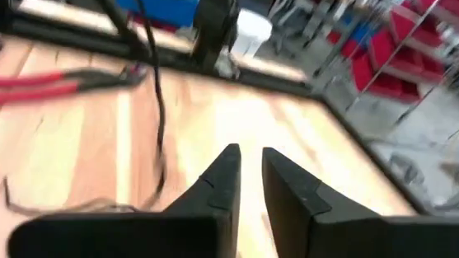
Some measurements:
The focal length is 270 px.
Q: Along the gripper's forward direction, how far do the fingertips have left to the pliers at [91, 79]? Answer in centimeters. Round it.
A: Roughly 30 cm
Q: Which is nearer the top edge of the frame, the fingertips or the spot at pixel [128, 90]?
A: The spot at pixel [128, 90]
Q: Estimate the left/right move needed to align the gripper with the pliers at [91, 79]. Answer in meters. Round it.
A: 0.22 m to the left
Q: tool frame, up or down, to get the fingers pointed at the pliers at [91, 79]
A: Down
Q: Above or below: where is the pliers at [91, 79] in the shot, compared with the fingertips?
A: Above
